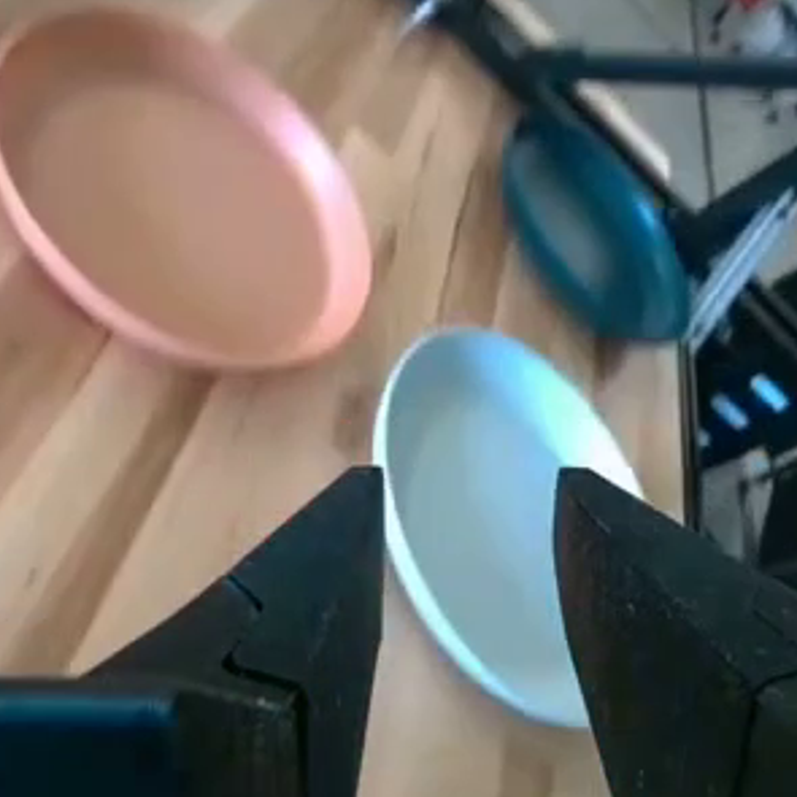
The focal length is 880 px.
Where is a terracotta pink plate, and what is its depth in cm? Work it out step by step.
Position in the image: (174, 187)
Endpoints: (1, 44), (341, 336)
Span in pixels = √((341 − 1)² + (336 − 44)²) = 448 px
True span ≈ 18.6 cm
Distance from the camera = focal length × true span / span in pixels = 880 × 18.6 / 448 = 36.5 cm
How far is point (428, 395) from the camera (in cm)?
43.9
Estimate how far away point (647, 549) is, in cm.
8.1
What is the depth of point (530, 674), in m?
0.391
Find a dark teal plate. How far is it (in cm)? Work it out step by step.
Position in the image: (584, 212)
Endpoints: (522, 119), (659, 339)
Span in pixels = √((659 − 522)² + (339 − 119)²) = 259 px
True span ≈ 19.4 cm
Distance from the camera = focal length × true span / span in pixels = 880 × 19.4 / 259 = 65.9 cm
